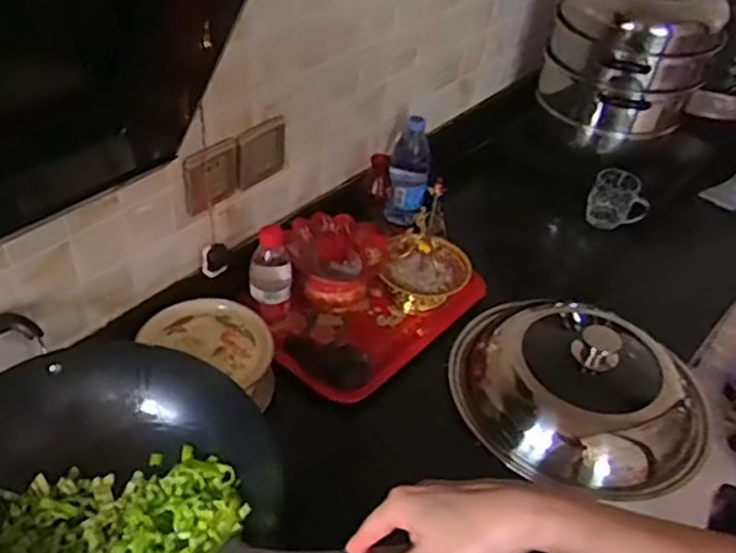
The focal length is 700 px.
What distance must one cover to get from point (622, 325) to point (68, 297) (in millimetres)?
797

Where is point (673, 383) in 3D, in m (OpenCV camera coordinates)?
(0.443, 0.159, 1.053)

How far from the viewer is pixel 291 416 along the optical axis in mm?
979

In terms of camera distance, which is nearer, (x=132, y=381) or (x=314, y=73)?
(x=132, y=381)

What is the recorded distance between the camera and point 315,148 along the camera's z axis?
1.112 meters

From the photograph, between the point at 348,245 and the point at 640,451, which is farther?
the point at 348,245

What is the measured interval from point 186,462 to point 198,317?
25.3 cm

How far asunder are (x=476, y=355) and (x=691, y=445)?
12.92 inches

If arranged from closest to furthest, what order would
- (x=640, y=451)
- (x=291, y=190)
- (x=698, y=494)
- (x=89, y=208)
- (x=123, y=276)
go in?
(x=89, y=208), (x=123, y=276), (x=640, y=451), (x=291, y=190), (x=698, y=494)

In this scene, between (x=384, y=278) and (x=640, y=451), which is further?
(x=384, y=278)

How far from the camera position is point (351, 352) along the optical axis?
1.003 meters

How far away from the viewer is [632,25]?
128.4 centimetres

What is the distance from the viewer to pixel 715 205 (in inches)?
58.98

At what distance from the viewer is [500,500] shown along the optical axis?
0.427 meters

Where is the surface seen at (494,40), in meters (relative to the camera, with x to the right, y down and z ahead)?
(0.242, -0.460, 1.431)

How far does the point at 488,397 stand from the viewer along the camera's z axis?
1013 millimetres

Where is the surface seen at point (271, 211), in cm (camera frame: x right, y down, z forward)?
(-15.2, -10.0, 107.7)

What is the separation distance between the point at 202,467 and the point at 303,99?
55.4 cm

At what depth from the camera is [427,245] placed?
3.656ft

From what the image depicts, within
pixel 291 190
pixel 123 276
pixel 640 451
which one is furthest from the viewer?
pixel 291 190

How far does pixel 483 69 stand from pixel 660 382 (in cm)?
73.6

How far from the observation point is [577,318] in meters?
1.158

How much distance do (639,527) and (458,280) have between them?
28.41 inches
